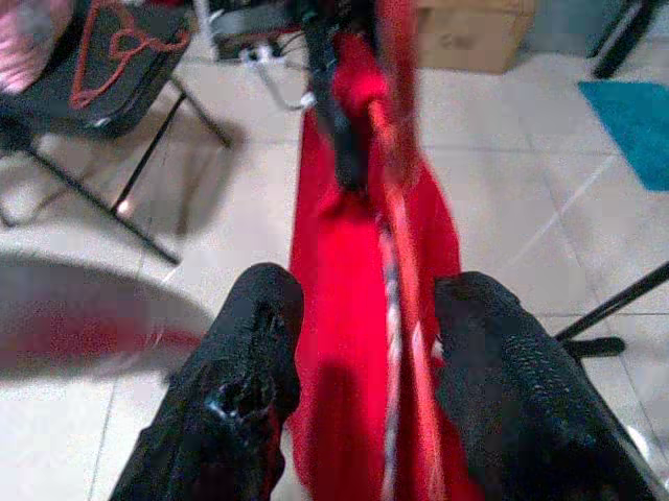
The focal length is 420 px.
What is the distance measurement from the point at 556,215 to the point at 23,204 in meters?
1.36

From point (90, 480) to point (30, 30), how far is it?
0.79 meters

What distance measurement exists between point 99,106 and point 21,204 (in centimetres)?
49.2

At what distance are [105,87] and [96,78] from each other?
0.03 meters

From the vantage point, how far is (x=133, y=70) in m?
0.77

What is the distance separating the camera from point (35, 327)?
26.4 cm

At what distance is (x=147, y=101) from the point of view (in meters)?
0.77

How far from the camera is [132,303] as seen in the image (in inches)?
14.07

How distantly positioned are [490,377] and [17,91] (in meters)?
0.91

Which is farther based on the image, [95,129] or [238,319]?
[95,129]

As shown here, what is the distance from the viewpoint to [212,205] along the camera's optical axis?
1060 millimetres

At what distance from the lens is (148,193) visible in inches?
42.08

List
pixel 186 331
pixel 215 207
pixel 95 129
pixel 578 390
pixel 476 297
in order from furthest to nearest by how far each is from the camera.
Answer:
pixel 215 207 → pixel 95 129 → pixel 186 331 → pixel 476 297 → pixel 578 390

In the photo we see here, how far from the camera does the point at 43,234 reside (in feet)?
3.23

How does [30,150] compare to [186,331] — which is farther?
[30,150]

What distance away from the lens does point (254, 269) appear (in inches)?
3.69

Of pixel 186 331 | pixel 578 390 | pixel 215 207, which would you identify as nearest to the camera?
pixel 578 390

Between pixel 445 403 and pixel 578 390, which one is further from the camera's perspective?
pixel 445 403

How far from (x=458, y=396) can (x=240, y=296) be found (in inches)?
1.78

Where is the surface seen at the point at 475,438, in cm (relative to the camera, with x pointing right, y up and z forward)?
(2.5, -3.3, 7.1)

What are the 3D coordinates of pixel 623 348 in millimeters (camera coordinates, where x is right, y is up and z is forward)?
(647, -228, 921)

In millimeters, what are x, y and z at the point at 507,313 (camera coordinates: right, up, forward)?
(32, -13, 77)

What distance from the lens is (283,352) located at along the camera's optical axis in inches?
2.85
